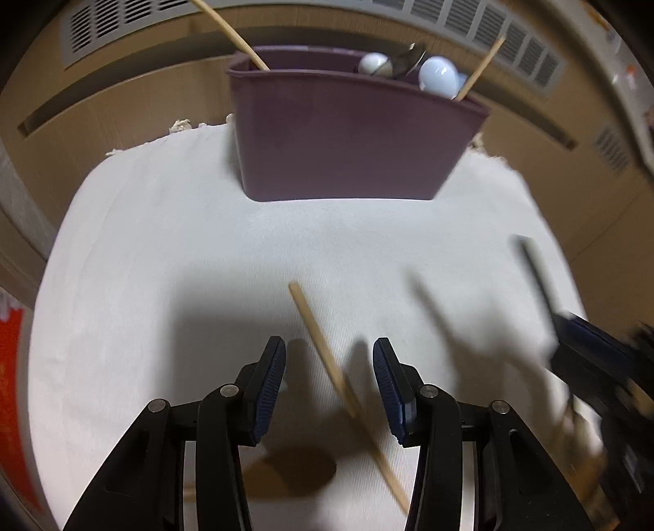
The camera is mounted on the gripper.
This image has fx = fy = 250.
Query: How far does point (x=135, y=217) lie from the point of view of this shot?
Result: 16.3 cm
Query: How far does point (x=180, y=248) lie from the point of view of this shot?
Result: 15.8 cm
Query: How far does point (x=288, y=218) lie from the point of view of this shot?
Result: 18.5 cm
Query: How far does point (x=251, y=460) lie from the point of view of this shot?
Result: 10.6 cm
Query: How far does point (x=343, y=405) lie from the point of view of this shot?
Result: 12.9 cm
